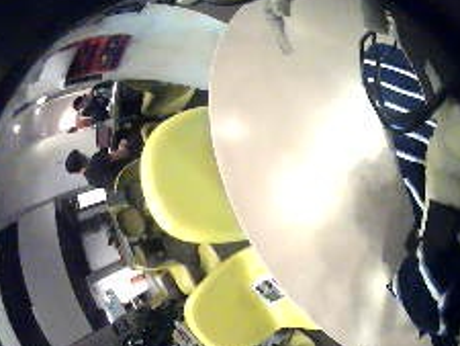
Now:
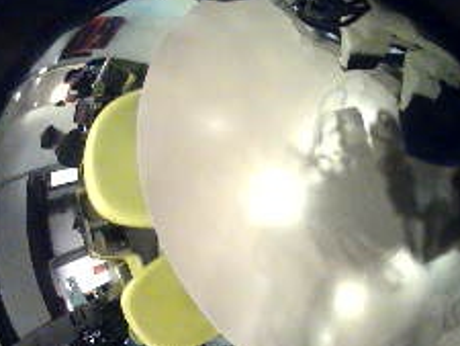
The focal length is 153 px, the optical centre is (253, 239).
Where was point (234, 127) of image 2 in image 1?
[346, 174]
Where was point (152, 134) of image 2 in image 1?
[245, 163]
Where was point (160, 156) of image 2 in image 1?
[262, 186]
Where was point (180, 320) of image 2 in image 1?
[241, 321]
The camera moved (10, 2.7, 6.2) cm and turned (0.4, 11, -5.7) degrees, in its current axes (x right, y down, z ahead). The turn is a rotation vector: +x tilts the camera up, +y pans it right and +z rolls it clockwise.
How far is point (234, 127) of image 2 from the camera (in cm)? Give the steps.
In image 1: (346, 174)
Lens distortion: too large to triangulate
Depth by eye ~ 10.9 cm
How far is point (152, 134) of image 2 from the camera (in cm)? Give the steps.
In image 1: (245, 163)
Lens distortion: too large to triangulate
Depth by eye ~ 16.5 cm
